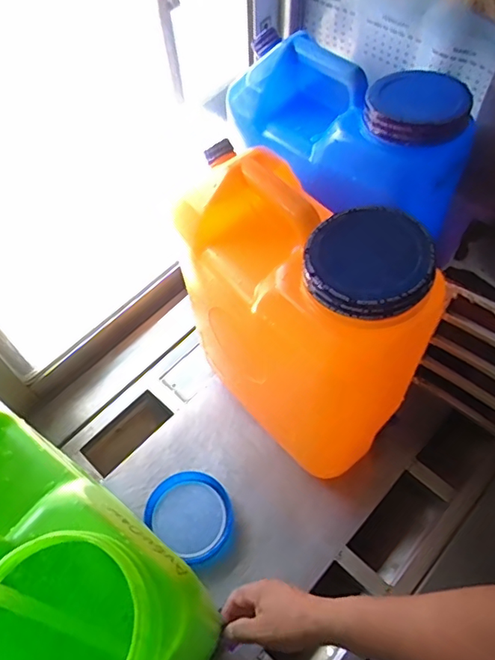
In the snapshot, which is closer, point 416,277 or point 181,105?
point 416,277

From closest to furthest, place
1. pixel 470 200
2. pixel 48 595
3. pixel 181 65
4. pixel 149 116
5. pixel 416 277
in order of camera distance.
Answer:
pixel 416 277 → pixel 48 595 → pixel 470 200 → pixel 181 65 → pixel 149 116

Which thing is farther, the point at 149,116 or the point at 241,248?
the point at 149,116

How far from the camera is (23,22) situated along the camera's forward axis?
4.156 feet

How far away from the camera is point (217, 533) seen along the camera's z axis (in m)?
0.728

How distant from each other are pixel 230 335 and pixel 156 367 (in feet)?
0.857

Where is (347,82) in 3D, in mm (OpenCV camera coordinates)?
(119, -294, 625)

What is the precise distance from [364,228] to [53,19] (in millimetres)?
1134

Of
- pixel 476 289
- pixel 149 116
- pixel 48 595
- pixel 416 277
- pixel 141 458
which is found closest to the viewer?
pixel 416 277

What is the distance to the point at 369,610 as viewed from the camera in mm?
482

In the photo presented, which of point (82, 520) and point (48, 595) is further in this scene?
point (48, 595)

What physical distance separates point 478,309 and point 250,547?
438 millimetres

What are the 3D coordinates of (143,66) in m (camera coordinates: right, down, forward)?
(-0.243, -0.612, 1.224)

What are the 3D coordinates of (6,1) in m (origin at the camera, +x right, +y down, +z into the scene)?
(-0.572, -0.778, 1.247)

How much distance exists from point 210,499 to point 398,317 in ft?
1.376

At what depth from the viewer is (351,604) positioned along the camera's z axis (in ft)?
1.657

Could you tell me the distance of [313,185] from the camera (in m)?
0.673

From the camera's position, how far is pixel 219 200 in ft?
1.889

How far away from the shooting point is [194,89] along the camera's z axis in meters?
1.170

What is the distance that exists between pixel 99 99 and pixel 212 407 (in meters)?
0.940

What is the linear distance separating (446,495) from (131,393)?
0.496 metres

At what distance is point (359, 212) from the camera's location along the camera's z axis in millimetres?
505

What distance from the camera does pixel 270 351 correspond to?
0.591 meters
